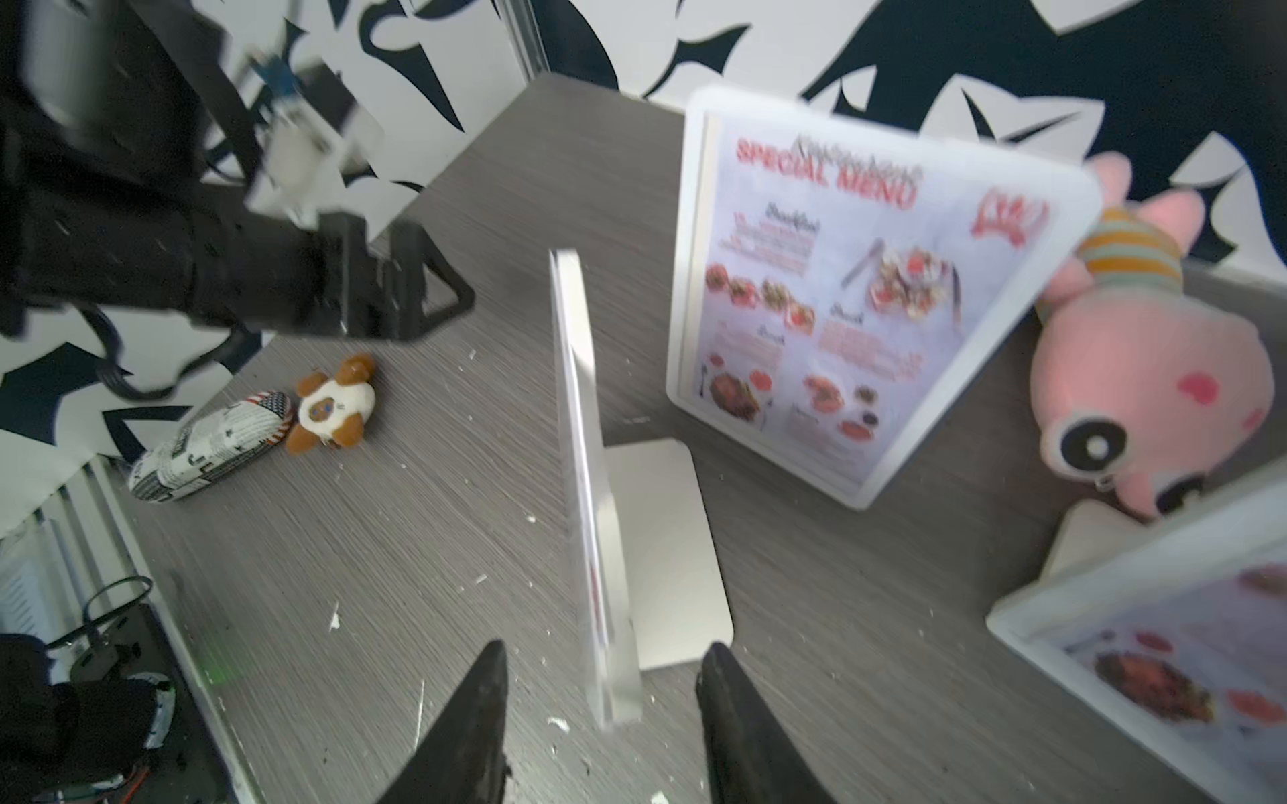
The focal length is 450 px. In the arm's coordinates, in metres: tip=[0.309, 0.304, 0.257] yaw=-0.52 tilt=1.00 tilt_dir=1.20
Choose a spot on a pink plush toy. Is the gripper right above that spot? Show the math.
Pink plush toy: pixel (1150, 375)
Spot straight below the gripper: (703, 673)
Error right in the picture ≈ 0.261 m
Error up in the picture ≈ 0.136 m
Picture right, in the arm's axes = (cos(yaw), sin(yaw)) = (cos(-0.52), sin(-0.52)) = (0.868, -0.497)
Picture up, in the arm's axes = (-sin(yaw), cos(yaw)) = (0.497, 0.868)
Move = error right × picture right + error up × picture up = 0.261 × (0.868, -0.497) + 0.136 × (0.497, 0.868) = (0.294, -0.012) m
New position = tip + move = (0.309, 0.304) + (0.294, -0.012) = (0.603, 0.292) m
Length of the move = √(0.294² + (-0.012)²) = 0.294 m
Lined up (within 0.02 m)? 0.294 ≥ 0.02, so no
